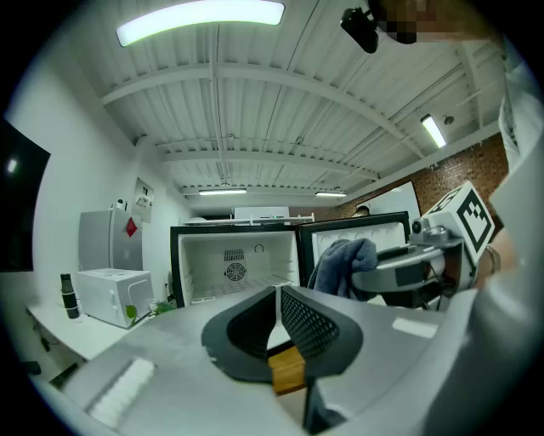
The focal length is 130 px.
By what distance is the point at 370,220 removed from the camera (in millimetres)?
393

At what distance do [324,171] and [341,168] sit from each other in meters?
0.446

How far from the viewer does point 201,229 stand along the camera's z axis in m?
0.324

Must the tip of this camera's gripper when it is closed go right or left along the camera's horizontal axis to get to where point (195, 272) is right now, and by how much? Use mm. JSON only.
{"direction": "left", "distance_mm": 345}

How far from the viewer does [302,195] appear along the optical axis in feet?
13.890

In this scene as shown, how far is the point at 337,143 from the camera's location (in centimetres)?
217.0

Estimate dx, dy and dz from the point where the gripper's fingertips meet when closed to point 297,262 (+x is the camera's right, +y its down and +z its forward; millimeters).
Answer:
(69, 100, 351)

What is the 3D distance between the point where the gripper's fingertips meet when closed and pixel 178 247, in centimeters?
32.1

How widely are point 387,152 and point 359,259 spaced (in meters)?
3.628

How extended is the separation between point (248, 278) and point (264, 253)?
0.142 metres

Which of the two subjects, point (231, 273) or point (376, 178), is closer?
point (231, 273)

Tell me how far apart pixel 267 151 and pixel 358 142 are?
1848mm

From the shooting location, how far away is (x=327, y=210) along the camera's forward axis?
4.468 m

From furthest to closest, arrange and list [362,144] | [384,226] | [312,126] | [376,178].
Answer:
[376,178], [362,144], [312,126], [384,226]

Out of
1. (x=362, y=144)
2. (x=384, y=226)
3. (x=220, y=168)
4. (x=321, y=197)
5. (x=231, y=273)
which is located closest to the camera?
(x=384, y=226)

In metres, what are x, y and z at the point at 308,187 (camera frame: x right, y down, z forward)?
(1.055, -1.118, 4.122)

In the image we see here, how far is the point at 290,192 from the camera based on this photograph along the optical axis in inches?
157.67

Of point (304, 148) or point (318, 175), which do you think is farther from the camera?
point (318, 175)

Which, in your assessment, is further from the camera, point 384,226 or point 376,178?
point 376,178

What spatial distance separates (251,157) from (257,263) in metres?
2.254

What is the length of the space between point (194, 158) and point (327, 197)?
4.100 metres

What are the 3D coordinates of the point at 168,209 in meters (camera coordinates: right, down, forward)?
(-2.459, -0.281, 2.400)

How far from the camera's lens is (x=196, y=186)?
3370 millimetres

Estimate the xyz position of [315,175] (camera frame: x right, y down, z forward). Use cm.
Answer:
(106.3, -125.8, 335.3)

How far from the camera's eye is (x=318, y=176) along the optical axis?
11.198 feet

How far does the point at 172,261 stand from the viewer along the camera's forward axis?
0.271 m

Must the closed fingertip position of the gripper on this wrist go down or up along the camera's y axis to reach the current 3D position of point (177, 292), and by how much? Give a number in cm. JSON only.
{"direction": "down", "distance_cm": 13.3}
